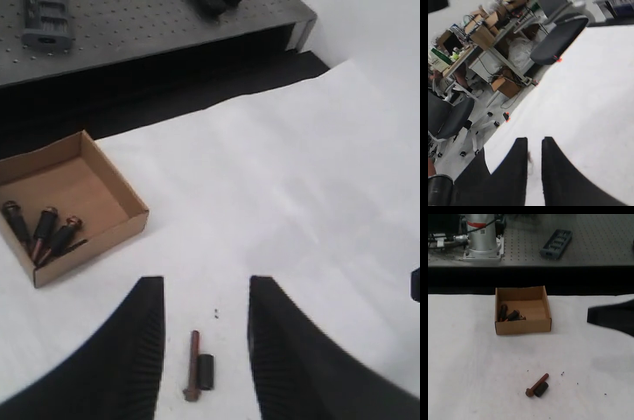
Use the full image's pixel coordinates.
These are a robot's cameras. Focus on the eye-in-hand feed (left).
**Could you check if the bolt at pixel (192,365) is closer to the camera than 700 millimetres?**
Yep

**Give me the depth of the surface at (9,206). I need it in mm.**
Approx. 510 millimetres

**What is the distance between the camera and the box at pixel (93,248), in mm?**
Approx. 502 millimetres

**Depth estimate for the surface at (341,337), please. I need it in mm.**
Approx. 558 millimetres

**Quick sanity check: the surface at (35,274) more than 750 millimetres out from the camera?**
Nope

